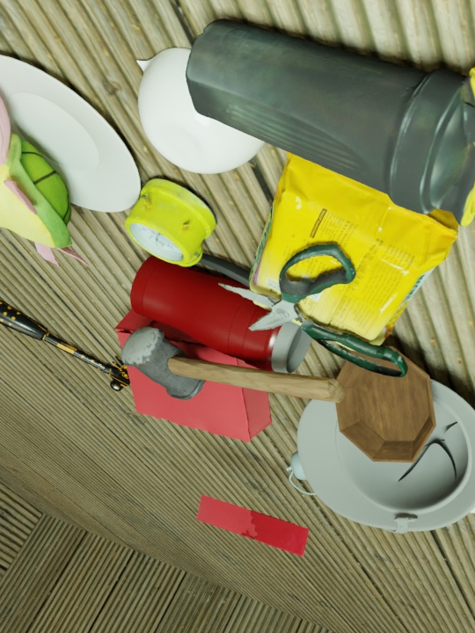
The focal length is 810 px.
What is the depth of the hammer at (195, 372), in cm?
87.0
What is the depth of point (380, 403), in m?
0.850
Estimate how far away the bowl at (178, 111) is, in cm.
67.4
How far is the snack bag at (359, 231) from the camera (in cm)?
73.6
